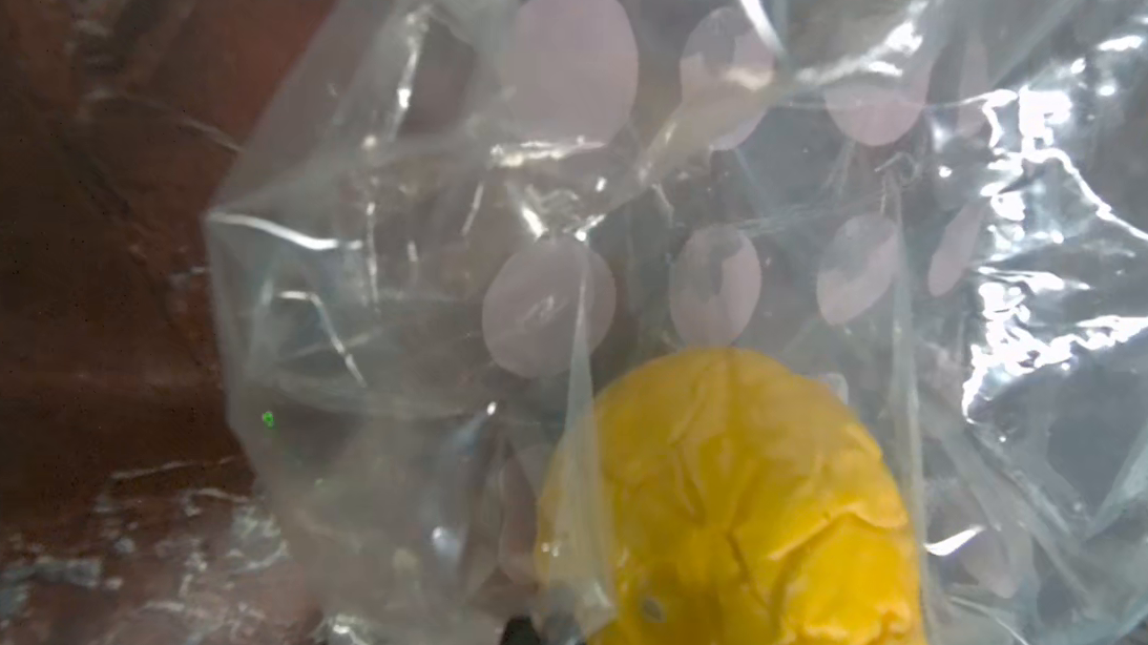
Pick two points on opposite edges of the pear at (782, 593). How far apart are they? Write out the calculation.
Real span ≈ 4.9 cm
Edge pixels: (613, 591), (920, 596)
Apparent span = √((920 − 613)² + (596 − 591)²) = 307 px
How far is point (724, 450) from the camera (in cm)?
10.9
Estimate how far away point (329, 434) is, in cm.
11.5
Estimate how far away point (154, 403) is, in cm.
10.1
